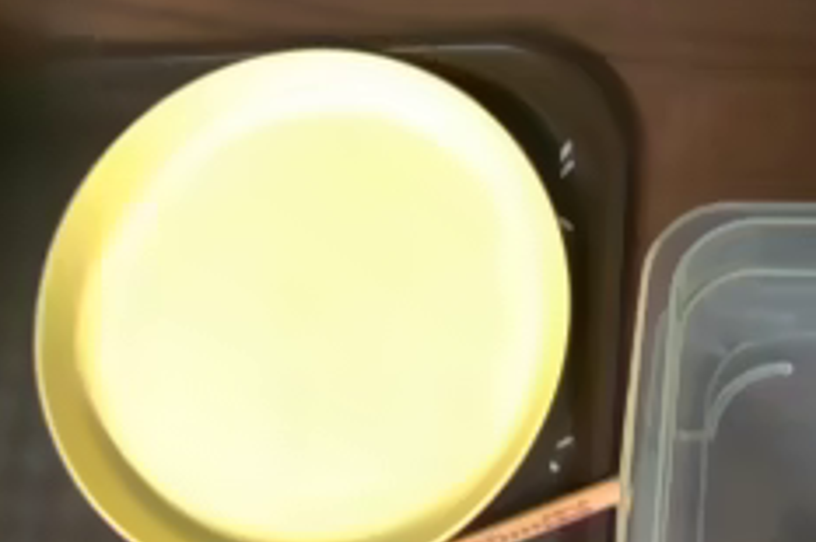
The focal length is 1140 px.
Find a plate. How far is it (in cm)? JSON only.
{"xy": [306, 298], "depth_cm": 39.5}
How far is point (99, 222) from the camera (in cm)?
41.6
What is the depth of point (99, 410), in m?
0.41
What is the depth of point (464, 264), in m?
0.38
